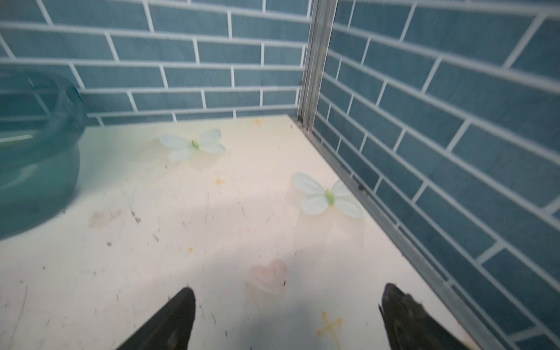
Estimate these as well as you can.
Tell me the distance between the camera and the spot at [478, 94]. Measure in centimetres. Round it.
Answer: It's roughly 21 cm from the lens.
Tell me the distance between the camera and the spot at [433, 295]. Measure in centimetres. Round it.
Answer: It's roughly 21 cm from the lens.
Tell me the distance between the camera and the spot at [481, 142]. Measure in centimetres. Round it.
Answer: It's roughly 22 cm from the lens.
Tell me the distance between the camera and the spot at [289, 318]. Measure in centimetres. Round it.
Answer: It's roughly 17 cm from the lens.
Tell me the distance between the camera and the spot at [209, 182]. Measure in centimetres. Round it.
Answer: It's roughly 28 cm from the lens.
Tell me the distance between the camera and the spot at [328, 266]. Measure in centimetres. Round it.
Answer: It's roughly 21 cm from the lens.
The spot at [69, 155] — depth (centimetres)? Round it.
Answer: The depth is 23 cm.
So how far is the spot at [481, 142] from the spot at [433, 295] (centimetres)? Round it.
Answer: It comes to 16 cm.
